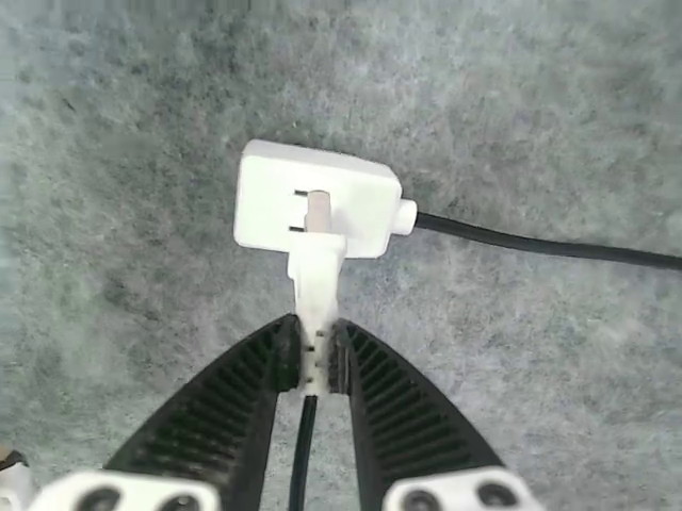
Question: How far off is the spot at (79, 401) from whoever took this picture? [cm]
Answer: 20.6

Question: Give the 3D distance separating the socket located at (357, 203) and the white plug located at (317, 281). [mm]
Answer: 27

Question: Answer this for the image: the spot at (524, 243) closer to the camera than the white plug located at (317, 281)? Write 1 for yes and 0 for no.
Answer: 0

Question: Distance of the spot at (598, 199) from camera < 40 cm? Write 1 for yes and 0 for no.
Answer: 1

